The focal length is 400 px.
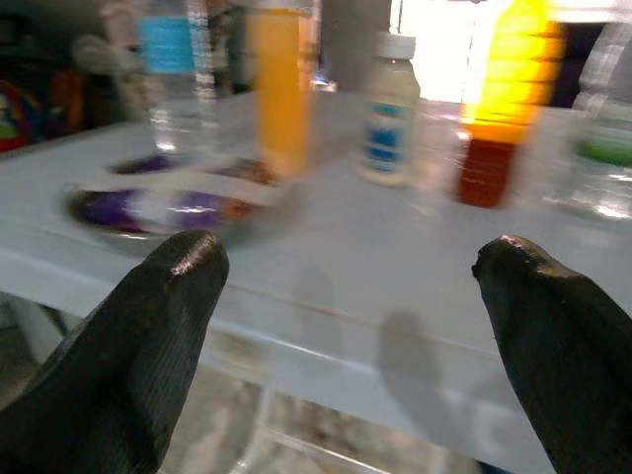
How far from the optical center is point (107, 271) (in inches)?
9.54

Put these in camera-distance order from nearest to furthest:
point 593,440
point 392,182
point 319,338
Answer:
1. point 593,440
2. point 319,338
3. point 392,182

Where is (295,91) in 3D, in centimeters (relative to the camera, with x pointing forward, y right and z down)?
(37.8, -2.0, -13.2)

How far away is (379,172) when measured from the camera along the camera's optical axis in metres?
0.39

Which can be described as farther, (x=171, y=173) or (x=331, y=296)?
(x=171, y=173)

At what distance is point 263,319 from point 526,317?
0.509 feet

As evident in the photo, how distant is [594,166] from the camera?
33.4 cm

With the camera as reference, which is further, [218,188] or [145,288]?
[218,188]

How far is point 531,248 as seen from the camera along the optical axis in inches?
3.53

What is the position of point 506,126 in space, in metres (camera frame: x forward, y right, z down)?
(0.315, 0.149, -0.082)

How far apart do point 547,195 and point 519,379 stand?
333 millimetres

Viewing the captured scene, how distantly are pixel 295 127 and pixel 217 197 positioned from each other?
0.502ft

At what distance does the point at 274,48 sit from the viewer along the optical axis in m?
0.35

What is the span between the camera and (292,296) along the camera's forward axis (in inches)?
9.07

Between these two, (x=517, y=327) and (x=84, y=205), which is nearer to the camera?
(x=517, y=327)

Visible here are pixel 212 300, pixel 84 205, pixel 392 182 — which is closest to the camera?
pixel 212 300

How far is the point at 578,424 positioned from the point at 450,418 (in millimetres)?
121

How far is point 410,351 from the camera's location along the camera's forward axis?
0.20 metres

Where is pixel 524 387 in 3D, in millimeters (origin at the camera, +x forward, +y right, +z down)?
(80, 42, 32)

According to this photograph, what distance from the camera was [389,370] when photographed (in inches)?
7.32

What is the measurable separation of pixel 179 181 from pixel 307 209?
0.339ft

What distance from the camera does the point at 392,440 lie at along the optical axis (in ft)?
2.75

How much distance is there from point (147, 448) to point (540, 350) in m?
0.07
